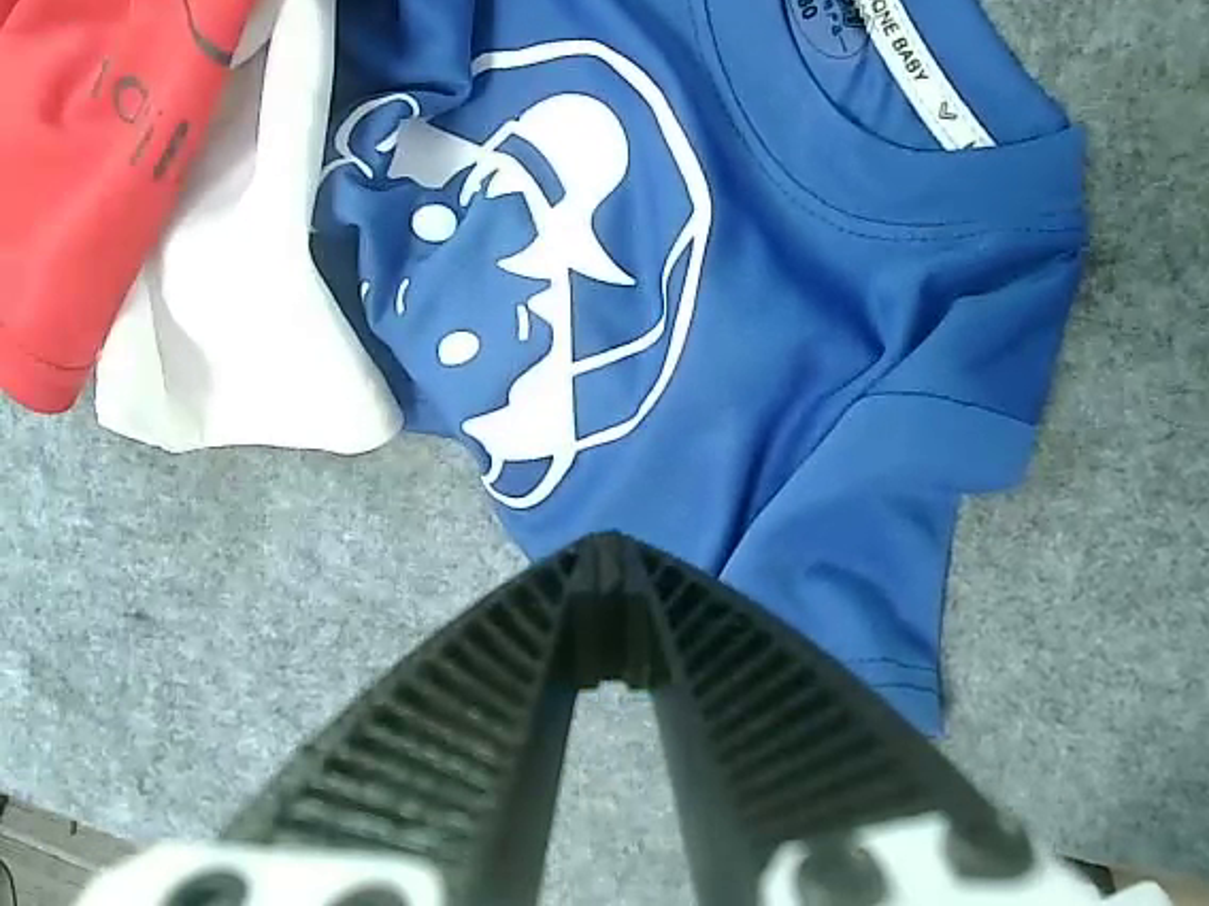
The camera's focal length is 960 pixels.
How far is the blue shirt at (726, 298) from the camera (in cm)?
24.3
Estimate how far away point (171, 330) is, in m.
0.270
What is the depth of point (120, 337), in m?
0.263
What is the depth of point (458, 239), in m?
0.255
